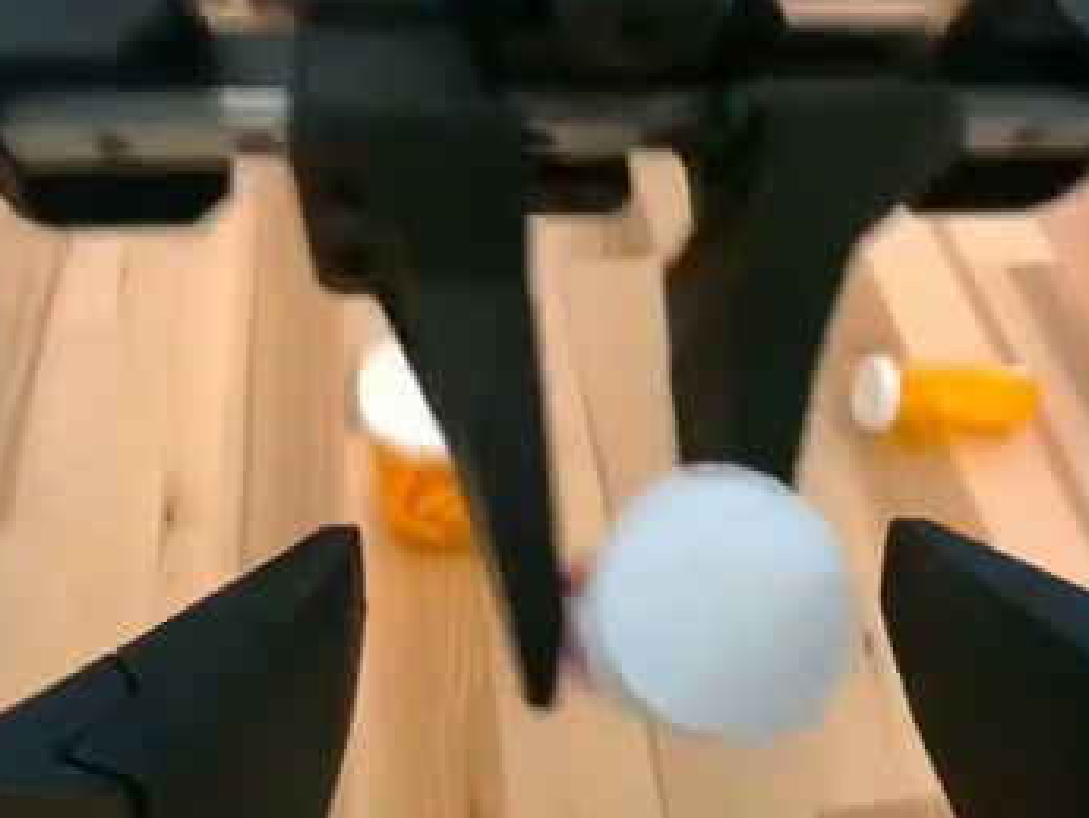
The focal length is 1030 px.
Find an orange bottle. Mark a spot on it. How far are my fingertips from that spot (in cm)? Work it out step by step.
Where the fingertips would meet: at (626, 571), depth ≈ 11.0 cm
Orange bottle: at (923, 399), depth ≈ 37.5 cm
Forward = object depth - fingertip depth = 37.5 - 11.0 = 26.5 cm
Right of the fingertips ≈ 13.4 cm
Down from the fingertips ≈ -1.6 cm
Distance = √(forward² + right² + down²) = √(26.5² + 13.4² + (-1.6)²) = 29.7 cm
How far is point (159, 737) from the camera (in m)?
0.063
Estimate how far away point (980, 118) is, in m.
0.158
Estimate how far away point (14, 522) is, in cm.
33.8
